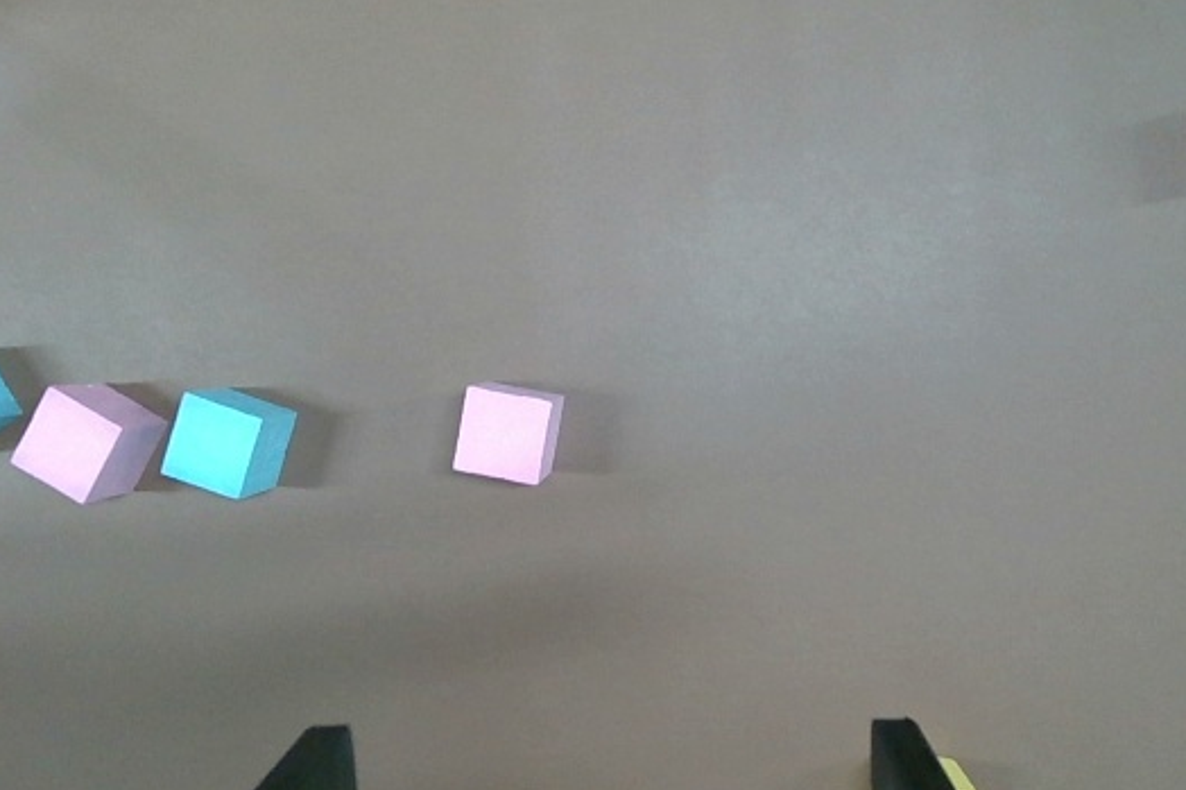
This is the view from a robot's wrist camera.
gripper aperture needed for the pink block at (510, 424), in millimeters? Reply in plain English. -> The width across the pink block at (510, 424) works out to 65 mm.
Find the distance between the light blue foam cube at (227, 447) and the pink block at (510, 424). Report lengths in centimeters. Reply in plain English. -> From the light blue foam cube at (227, 447) to the pink block at (510, 424) it is 20.2 cm.
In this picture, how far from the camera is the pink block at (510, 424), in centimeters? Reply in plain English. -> The estimated depth of the pink block at (510, 424) from the camera is 60.2 cm.
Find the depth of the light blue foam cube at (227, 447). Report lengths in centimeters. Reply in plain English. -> From the viewpoint of this photo, the light blue foam cube at (227, 447) is 61.1 cm away.
